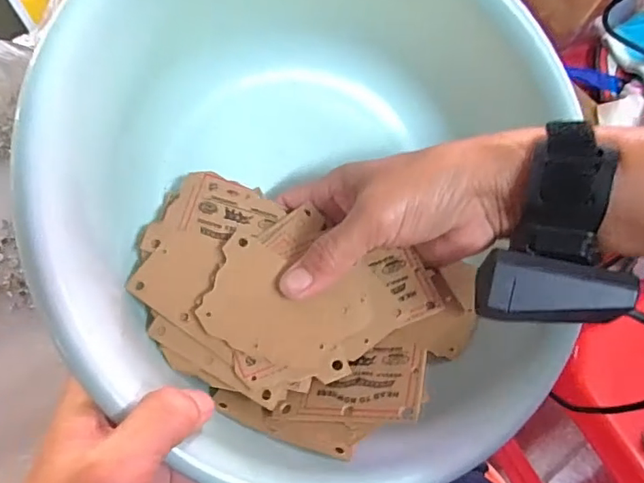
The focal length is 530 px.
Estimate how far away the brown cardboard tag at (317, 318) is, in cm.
28.5
